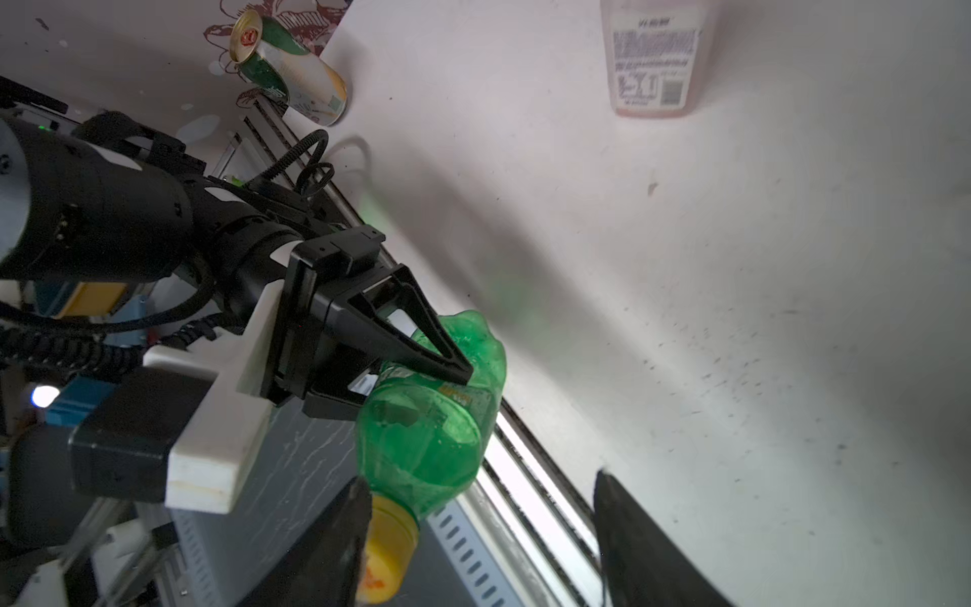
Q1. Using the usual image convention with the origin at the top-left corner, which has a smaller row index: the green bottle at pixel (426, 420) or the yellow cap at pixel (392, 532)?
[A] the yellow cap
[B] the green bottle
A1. [B] the green bottle

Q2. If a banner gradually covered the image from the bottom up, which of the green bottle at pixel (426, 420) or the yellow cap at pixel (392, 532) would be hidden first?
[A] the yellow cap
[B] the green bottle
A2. [A] the yellow cap

